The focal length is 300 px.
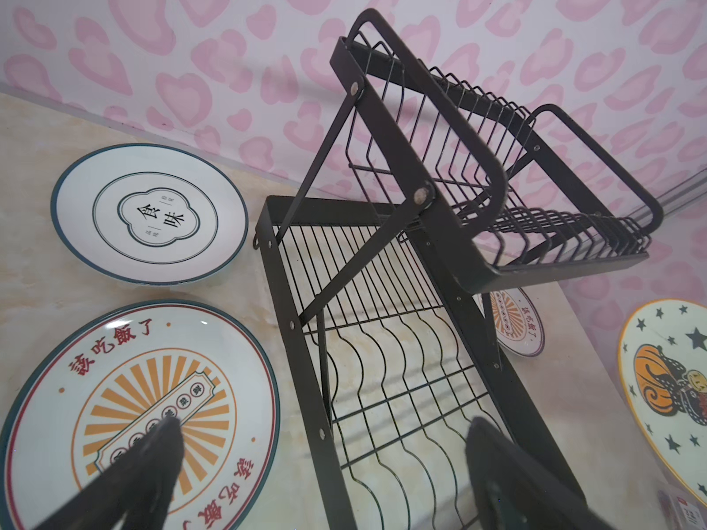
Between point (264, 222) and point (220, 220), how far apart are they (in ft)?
0.23

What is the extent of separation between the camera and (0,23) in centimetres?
30.1

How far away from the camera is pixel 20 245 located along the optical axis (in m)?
0.25

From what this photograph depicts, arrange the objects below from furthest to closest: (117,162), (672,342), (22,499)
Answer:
(672,342) → (117,162) → (22,499)

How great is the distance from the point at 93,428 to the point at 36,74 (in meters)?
0.43

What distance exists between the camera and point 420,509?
0.31 meters

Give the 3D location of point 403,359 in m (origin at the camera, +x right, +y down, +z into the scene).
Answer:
(0.062, 0.117, 0.401)

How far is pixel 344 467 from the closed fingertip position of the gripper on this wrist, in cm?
24.2

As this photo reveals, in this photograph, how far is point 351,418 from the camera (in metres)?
0.33

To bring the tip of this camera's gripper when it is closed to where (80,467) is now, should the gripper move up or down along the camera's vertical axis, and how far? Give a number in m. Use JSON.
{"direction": "down", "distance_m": 0.091}

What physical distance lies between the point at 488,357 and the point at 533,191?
36.3 centimetres

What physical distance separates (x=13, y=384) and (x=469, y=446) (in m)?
0.33

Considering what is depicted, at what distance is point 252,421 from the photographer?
27.1 cm

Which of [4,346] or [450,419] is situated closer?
[4,346]

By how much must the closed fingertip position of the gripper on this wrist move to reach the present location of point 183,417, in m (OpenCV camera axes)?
(-0.142, 0.077, 0.157)

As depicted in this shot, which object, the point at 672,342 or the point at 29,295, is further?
the point at 672,342

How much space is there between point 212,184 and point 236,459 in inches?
12.29

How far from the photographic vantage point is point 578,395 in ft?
1.88

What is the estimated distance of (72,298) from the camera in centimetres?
25.3

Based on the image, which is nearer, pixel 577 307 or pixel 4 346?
pixel 4 346

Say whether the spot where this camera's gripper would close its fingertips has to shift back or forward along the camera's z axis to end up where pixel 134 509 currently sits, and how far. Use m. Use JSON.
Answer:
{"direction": "back", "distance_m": 0.026}

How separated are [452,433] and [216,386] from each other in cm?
28.1

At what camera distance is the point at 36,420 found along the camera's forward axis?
192 mm

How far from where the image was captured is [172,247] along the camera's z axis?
1.065 feet

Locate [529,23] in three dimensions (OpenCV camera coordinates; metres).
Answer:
(0.220, -0.287, 0.404)

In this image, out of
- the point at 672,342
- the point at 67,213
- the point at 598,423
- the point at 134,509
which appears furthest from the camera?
the point at 598,423

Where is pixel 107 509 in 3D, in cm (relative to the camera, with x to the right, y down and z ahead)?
(-5.3, 4.9, 5.8)
